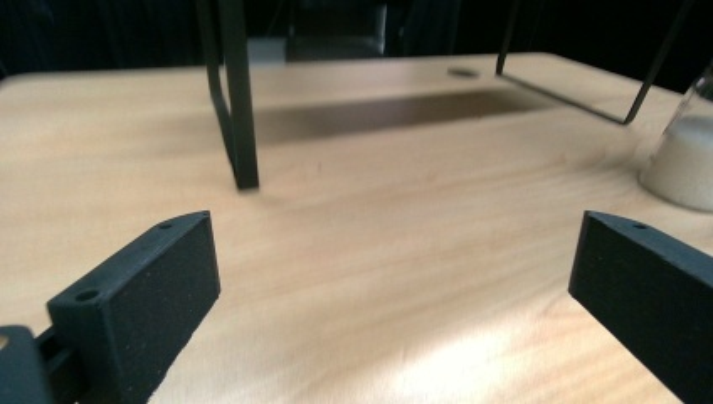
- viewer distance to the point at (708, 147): 31.7 centimeters
